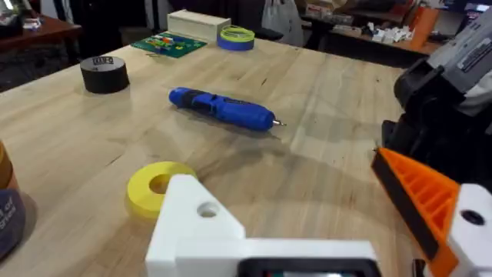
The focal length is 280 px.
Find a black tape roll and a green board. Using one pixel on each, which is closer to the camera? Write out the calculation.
Black tape roll: pixel (104, 73), depth ≈ 54.5 cm
Green board: pixel (167, 44), depth ≈ 82.7 cm
Compare the depths: 54.5 < 82.7
Closer to the camera: black tape roll
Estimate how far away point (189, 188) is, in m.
0.14
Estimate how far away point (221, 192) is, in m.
0.38
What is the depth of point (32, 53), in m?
2.82
